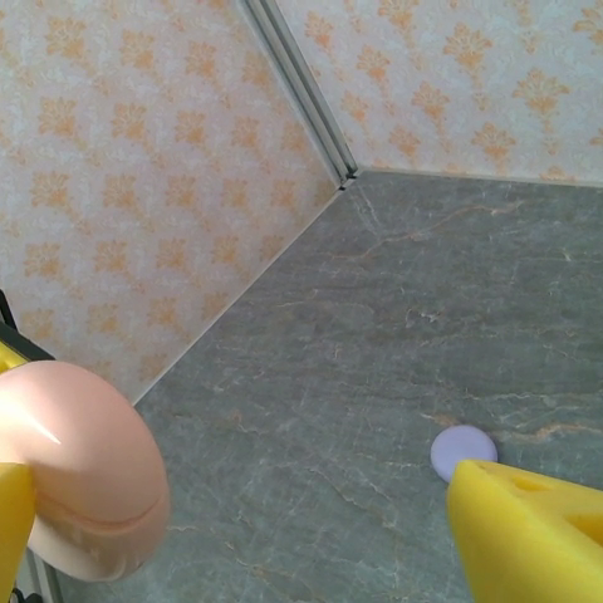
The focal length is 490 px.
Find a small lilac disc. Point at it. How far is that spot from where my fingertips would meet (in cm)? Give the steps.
Where the fingertips would meet: at (240, 482), depth ~ 9.3 cm
Small lilac disc: at (461, 442), depth ~ 38.9 cm
Ahead = object depth - fingertip depth = 38.9 - 9.3 = 29.6 cm
Right of the fingertips ~ 17.7 cm
Down from the fingertips ~ 8.1 cm
Straight-line distance = sqrt(ahead**2 + right**2 + down**2) = sqrt(29.6**2 + 17.7**2 + 8.1**2) = 35.4 cm
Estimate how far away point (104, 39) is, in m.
0.641
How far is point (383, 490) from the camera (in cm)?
41.7
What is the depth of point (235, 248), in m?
0.822
